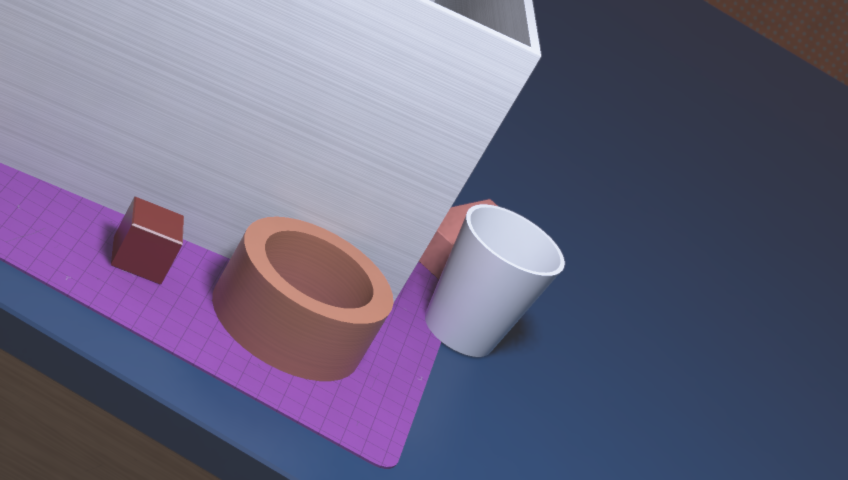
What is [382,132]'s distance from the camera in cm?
141.6

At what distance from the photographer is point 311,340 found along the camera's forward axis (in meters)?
1.370

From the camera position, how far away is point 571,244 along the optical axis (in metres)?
1.729

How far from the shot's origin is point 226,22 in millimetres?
1374

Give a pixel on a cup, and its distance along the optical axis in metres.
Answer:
(489, 282), 1.471 metres

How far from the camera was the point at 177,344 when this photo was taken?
1.349m

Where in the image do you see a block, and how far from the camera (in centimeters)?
(147, 240), 137.5 centimeters

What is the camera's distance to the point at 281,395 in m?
1.359

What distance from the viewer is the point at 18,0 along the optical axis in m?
1.362

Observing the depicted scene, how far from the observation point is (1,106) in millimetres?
1399

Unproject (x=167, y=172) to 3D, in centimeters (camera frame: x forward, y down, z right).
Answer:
(142.6, -4.3, -16.4)

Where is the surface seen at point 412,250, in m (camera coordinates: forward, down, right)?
(1.461, 0.007, -0.008)

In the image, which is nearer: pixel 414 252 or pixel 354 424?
pixel 354 424

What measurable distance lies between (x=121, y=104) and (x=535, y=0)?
31.13 inches

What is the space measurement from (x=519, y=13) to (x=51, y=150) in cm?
31.4

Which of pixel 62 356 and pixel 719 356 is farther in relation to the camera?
pixel 719 356

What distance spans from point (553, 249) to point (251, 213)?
0.696 ft

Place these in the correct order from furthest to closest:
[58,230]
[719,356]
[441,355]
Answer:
1. [719,356]
2. [441,355]
3. [58,230]

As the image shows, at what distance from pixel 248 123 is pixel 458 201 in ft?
1.046
